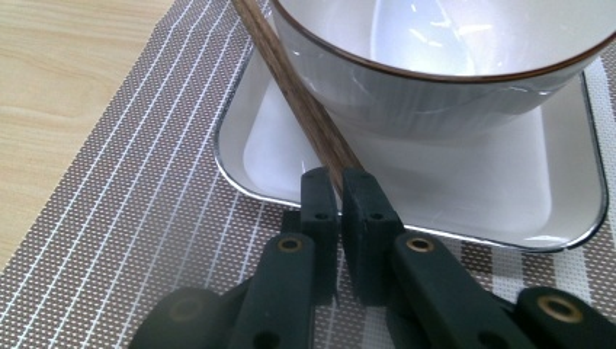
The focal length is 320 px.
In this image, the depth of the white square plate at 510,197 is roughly 13.2 cm.
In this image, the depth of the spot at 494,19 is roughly 13.1 cm.
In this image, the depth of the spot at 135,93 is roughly 17.5 cm.
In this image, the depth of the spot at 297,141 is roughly 15.1 cm.
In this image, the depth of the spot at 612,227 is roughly 12.5 cm.
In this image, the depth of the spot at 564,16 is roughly 11.3 cm.
